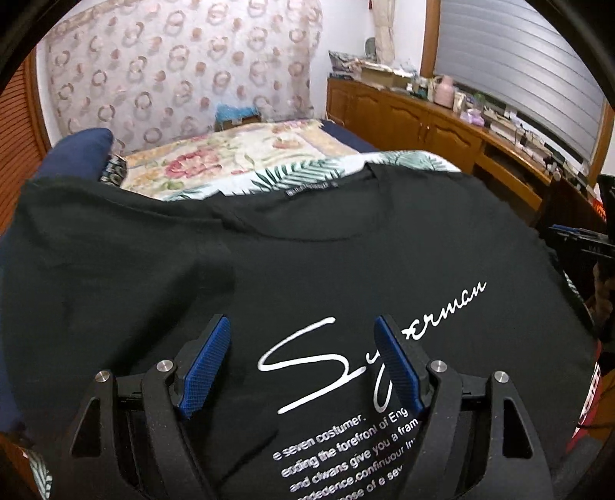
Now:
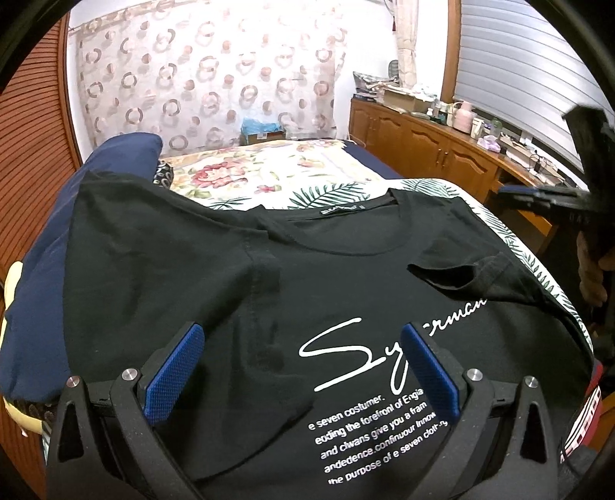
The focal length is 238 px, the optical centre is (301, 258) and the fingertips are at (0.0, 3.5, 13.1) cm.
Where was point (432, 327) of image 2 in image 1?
[423, 324]
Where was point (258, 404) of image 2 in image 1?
[212, 431]
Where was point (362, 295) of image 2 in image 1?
[334, 289]
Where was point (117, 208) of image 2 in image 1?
[52, 215]
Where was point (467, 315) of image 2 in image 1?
[464, 305]
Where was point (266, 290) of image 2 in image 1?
[217, 292]
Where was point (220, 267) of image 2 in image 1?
[163, 268]
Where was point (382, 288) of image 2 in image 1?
[358, 278]
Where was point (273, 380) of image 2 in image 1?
[229, 401]
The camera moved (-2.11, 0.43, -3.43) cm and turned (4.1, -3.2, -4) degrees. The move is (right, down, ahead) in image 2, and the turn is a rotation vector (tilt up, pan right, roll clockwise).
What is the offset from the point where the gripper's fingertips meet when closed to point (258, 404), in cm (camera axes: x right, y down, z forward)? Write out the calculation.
Match in image 1: (212, 431)
Lens distortion: too large to triangulate
Depth by eye ≈ 12.2 cm
Right of the camera ≈ -2.6 cm
Down from the camera ≈ 8.8 cm
From the fingertips = (right, down, depth) − fingertips = (-2.6, 8.8, 12.2) − (0.0, 3.5, 13.1) = (-2.6, 5.3, -0.9) cm
Is that point where the fingertips would close? no
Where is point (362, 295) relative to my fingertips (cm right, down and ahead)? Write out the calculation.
Match in image 1: (334, 289)
Lens distortion: too large to triangulate
Depth by eye ≈ 19.7 cm
Right of the camera ≈ 5.2 cm
Down from the camera ≈ 3.2 cm
From the fingertips = (right, down, depth) − fingertips = (5.2, 3.2, 19.7) − (0.0, 3.5, 13.1) = (5.2, -0.3, 6.6) cm
Is that point where the fingertips would close? no
